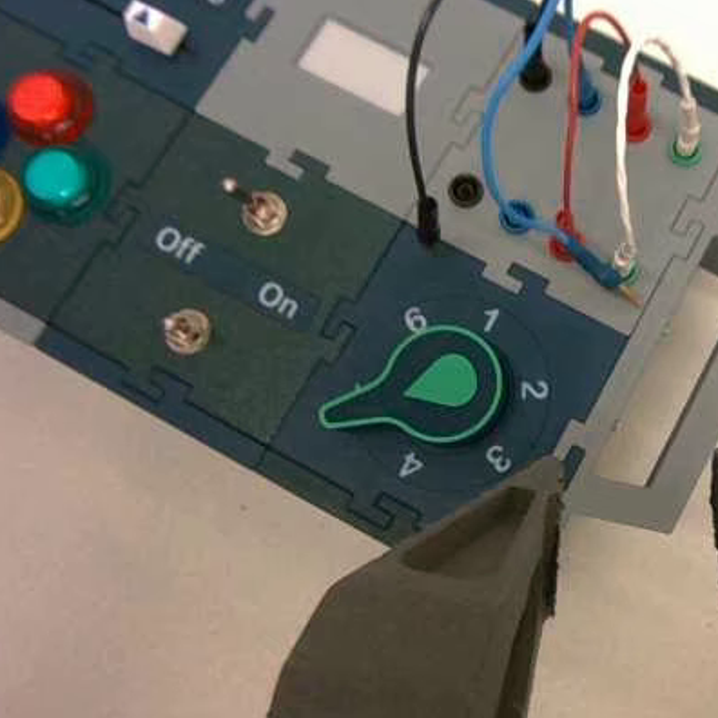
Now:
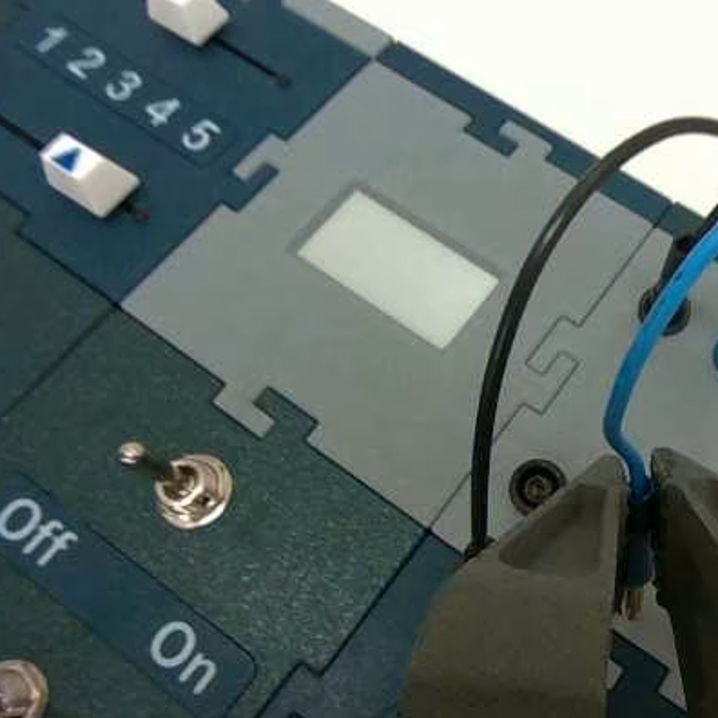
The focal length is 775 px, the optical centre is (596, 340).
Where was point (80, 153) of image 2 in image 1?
[148, 12]
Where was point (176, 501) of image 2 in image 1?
[257, 218]
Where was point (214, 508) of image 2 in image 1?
[278, 222]
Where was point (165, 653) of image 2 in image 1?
[268, 299]
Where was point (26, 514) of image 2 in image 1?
[171, 235]
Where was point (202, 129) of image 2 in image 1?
out of view
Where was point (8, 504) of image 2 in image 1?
[160, 232]
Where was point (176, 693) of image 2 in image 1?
[278, 318]
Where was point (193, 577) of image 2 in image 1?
[274, 259]
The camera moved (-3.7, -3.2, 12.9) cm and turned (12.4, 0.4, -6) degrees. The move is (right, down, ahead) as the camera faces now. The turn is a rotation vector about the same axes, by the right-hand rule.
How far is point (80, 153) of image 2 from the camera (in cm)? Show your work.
Match in image 1: (148, 12)
Lens distortion: small
Without the rotation = (148, 12) rotated by (-12.4, -0.4, 6) degrees = (198, 154)
Parallax in x = 198 - 80 = 118 px
Pixels from centre = 198 - 596 = -398 px
Depth = (focal length * move right - pixels from centre * move ahead) / parallax = (775 * (-3.7) - (-398) * 12.9) / 118 = (-2867.5 - (-5134.2)) / 118 = 2266.7 / 118 = 19.2 cm
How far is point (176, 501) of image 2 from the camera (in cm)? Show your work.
Match in image 1: (257, 218)
Lens distortion: small
Without the rotation = (257, 218) rotated by (-12.4, -0.4, 6) degrees = (261, 352)
Parallax in y = 352 - 501 = -149 px
Pixels from centre = 352 - 340 = 12 px
Depth = (focal length * move down - pixels from centre * move ahead) / parallax = (775 * (-3.2) - 12 * 12.9) / (-149) = (-2480 - 154.8) / (-149) = -2634.8 / (-149) = 17.7 cm
